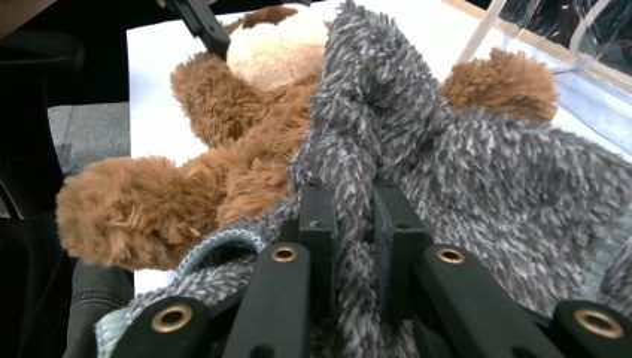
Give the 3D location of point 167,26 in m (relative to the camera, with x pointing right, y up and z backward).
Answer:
(-0.219, 0.226, -0.476)

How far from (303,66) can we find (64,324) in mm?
277

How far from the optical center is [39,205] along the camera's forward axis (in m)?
0.442

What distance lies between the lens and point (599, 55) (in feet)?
1.169

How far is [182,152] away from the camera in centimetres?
28.1

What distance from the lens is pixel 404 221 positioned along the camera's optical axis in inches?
3.01

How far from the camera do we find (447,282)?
0.201 feet

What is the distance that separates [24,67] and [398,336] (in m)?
0.434

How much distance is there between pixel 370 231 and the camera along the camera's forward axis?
9.0 centimetres

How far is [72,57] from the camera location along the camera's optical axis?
353 millimetres

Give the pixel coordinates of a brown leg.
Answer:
(127,209)

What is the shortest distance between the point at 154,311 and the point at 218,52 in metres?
0.171

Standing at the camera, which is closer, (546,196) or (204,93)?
(546,196)

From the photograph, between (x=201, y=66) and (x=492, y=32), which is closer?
(x=201, y=66)

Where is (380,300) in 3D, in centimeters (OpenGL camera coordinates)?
(1.6, -3.0, -8.0)

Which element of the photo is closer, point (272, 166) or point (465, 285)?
point (465, 285)

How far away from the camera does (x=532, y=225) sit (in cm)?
10.2
